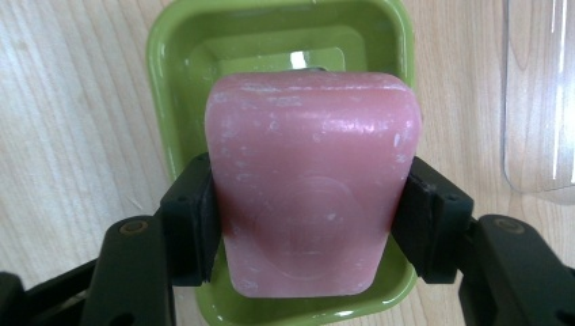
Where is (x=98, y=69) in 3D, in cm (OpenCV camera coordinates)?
(-8.1, -4.0, 12.5)

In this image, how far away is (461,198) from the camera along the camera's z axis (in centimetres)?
6.8

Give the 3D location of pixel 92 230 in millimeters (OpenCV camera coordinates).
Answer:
(-90, 31, 135)

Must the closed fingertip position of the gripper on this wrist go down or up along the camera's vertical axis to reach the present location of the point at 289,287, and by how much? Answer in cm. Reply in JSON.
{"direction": "down", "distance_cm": 3.1}

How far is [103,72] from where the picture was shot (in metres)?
0.125

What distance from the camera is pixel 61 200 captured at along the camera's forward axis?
0.131 metres

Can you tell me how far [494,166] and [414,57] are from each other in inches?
3.67

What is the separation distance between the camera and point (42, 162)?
0.420 ft

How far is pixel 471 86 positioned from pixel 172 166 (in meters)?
0.146

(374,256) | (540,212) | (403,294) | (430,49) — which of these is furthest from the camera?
(540,212)

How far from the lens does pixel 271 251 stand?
0.082m

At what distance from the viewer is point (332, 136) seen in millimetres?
62

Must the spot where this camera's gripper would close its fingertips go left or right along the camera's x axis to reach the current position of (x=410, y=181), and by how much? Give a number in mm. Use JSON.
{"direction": "right", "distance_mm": 24}

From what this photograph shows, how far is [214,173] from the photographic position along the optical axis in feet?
0.231

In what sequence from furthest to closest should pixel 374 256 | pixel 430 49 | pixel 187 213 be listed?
pixel 430 49 > pixel 374 256 > pixel 187 213

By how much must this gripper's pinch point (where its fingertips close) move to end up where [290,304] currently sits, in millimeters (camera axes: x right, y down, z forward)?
(-7, 49, 2)

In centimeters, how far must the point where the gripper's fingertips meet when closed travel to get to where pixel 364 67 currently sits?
5.2

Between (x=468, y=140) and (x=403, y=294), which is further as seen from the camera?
(x=468, y=140)

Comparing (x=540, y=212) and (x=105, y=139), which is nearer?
(x=105, y=139)

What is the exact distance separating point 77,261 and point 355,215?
0.135 m

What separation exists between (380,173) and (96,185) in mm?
125

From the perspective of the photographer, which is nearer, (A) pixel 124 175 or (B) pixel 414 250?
(B) pixel 414 250

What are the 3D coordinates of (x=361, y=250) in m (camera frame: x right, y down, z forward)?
(0.021, 0.025, 0.083)

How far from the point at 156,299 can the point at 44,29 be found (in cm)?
13.2

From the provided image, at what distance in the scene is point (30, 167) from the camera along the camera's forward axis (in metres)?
0.128

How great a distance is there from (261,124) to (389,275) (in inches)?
3.70

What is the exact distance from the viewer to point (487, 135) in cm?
15.4
